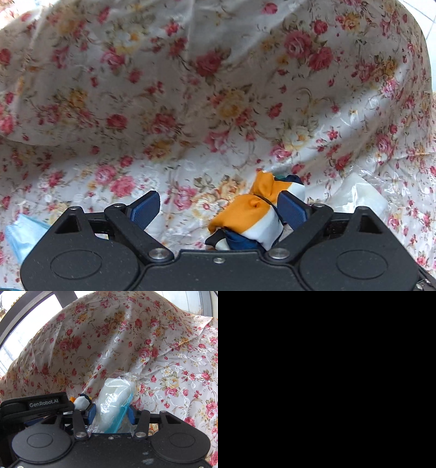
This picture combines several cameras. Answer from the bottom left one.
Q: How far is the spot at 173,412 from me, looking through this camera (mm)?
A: It's roughly 134 mm from the lens.
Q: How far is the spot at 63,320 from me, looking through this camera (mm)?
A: It's roughly 192 mm from the lens.
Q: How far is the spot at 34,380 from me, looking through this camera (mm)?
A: It's roughly 222 mm from the lens.
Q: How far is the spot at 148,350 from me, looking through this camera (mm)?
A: It's roughly 213 mm from the lens.
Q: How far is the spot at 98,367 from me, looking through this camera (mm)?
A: It's roughly 211 mm from the lens.
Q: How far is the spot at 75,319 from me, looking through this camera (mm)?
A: It's roughly 195 mm from the lens.
